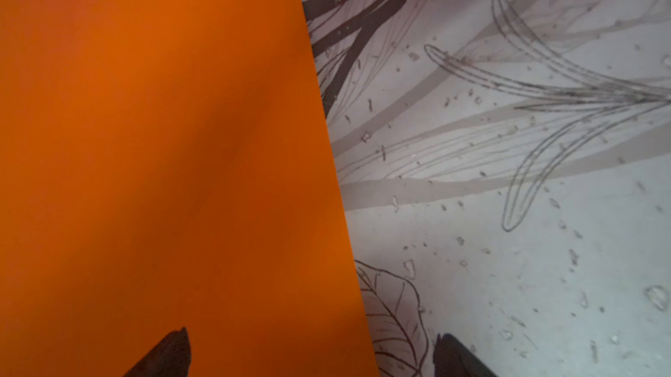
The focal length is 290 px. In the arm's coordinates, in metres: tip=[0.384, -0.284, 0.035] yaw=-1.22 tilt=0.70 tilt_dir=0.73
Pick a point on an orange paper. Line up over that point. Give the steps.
Orange paper: pixel (83, 85)
Going straight down, the gripper lands at: (320, 335)
Gap right in the image ~ -0.136 m
Gap up in the image ~ 0.115 m
Image right, in the arm's axes = (cos(yaw), sin(yaw)) = (cos(-1.22), sin(-1.22)) = (0.344, -0.939)
Image up, in the arm's axes = (-sin(yaw), cos(yaw)) = (0.939, 0.344)
Move = gap right * image right + gap up * image up = -0.136 * (0.344, -0.939) + 0.115 * (0.939, 0.344) = (0.061, 0.167) m
Goal = tip + move = (0.384, -0.284) + (0.061, 0.167) = (0.445, -0.117) m
Distance to move = sqrt(0.061**2 + 0.167**2) = 0.178 m
Lined up before moving (within 0.02 m)? 0.178 >= 0.02, so no
